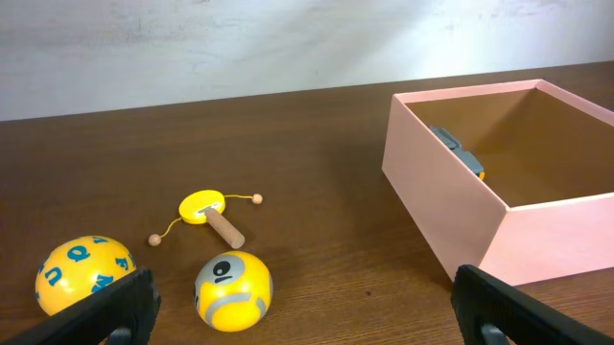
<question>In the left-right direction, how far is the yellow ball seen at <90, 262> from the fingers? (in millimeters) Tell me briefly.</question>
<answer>157 mm left, more or less.</answer>
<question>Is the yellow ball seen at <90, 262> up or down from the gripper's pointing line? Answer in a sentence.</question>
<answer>You'd move down.</answer>
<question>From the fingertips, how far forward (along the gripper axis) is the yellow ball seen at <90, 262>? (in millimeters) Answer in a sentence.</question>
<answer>That'd be 101 mm.</answer>
